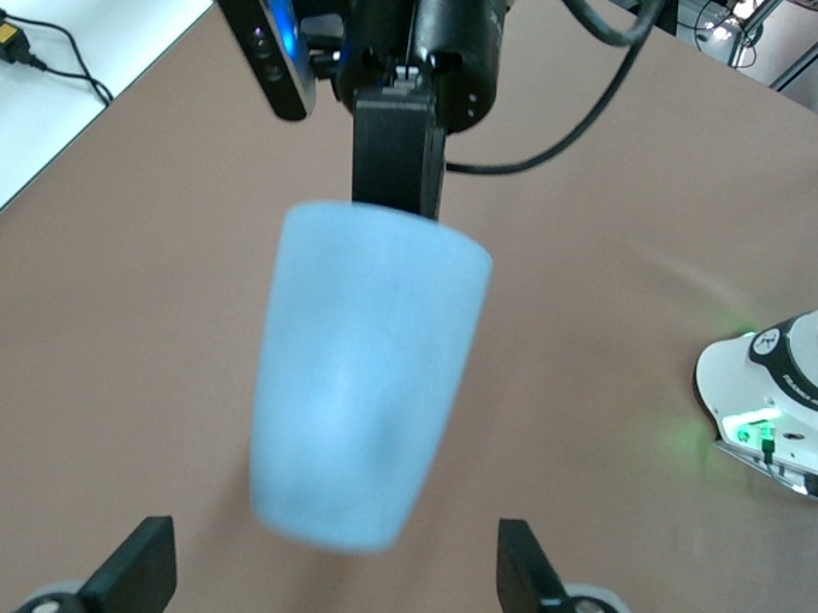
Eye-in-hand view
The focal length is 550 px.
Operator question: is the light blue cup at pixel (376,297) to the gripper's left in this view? no
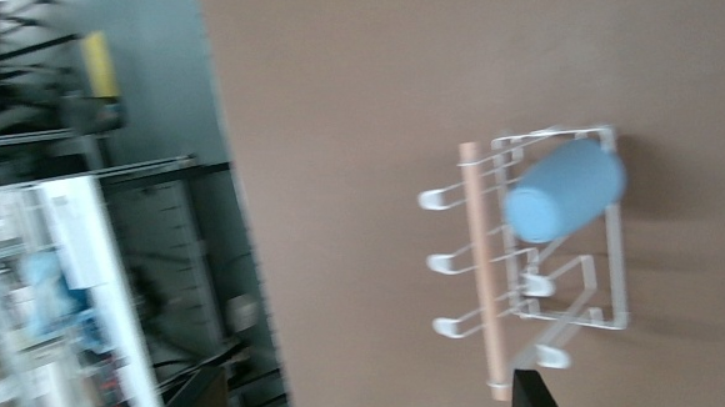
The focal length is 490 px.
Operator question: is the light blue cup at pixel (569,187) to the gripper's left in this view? no
